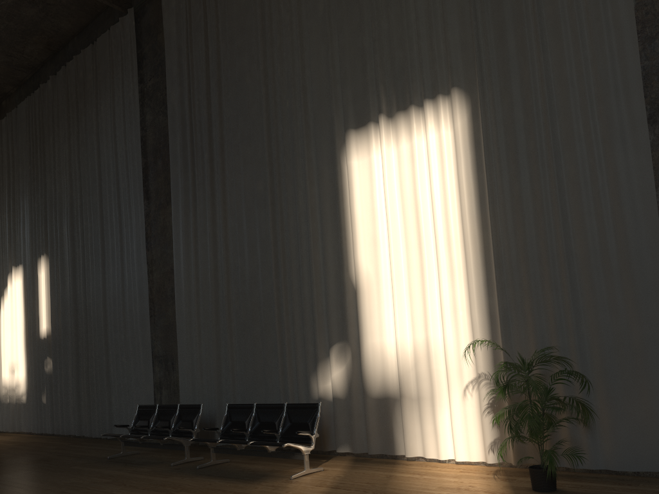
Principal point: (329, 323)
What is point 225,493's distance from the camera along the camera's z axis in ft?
19.9

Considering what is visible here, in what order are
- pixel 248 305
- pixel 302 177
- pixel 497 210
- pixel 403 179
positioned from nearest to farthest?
pixel 497 210, pixel 403 179, pixel 302 177, pixel 248 305

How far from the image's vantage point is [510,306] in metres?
6.24

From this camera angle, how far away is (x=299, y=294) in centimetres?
831

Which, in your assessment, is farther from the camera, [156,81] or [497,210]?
[156,81]

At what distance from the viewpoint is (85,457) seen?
961cm

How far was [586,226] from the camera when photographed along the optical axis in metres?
5.69

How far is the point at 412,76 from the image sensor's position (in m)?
7.07

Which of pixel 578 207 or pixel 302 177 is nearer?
pixel 578 207

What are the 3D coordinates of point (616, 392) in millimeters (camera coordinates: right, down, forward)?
(2813, 672, 5536)

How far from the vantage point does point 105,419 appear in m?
11.9

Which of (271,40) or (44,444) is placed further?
(44,444)

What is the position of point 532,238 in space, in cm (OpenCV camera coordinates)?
(218, -91, 606)

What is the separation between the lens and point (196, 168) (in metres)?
9.88

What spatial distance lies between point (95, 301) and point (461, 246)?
28.0 ft

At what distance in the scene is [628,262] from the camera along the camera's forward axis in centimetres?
545

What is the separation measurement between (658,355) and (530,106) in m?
2.90

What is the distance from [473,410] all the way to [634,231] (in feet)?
8.26

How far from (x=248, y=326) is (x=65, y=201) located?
23.1 feet

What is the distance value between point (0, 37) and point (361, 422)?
1262 centimetres

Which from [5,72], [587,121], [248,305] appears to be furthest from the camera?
[5,72]

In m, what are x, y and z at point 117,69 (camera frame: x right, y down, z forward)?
(-4.38, -5.26, 11.69)

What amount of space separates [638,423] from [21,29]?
575 inches
